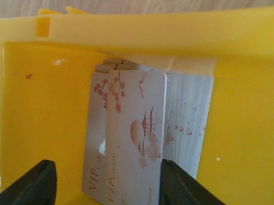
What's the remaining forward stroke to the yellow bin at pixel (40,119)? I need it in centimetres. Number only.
2.4
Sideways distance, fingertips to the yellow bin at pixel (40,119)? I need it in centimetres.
left by 3.4
